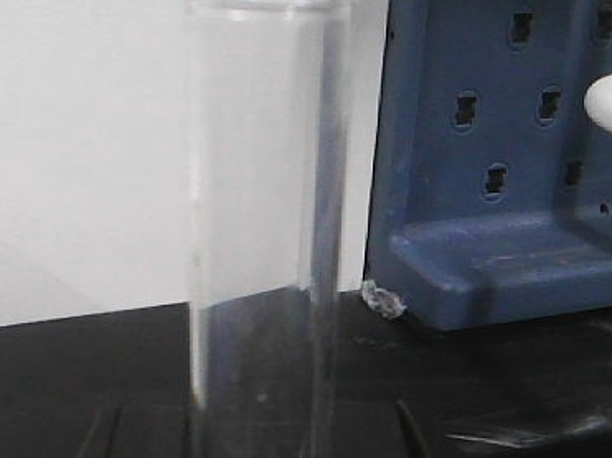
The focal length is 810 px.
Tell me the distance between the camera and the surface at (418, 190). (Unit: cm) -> Approximately 59.1 cm
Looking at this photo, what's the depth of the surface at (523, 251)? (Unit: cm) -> Approximately 59.2 cm
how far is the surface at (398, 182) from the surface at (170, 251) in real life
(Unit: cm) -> Approximately 16.9 cm
